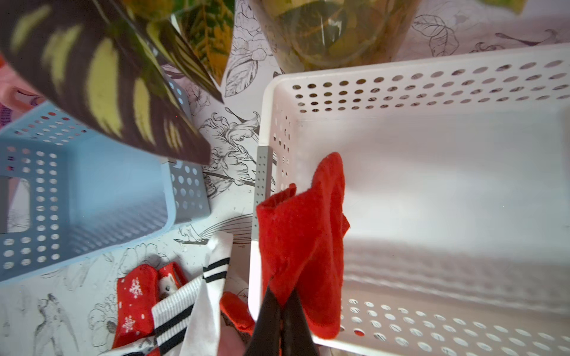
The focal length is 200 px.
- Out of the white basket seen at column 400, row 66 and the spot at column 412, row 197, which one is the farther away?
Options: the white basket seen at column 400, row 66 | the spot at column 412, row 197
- the spot at column 412, row 197
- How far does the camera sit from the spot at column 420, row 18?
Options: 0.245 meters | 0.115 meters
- 0.245 meters
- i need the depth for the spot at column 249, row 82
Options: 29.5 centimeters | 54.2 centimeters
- 29.5 centimeters
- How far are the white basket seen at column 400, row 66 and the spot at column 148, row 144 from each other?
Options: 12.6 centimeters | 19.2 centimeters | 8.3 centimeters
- 19.2 centimeters
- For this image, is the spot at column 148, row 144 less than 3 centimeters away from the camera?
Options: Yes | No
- No
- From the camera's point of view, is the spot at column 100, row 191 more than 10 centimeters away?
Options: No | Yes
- Yes
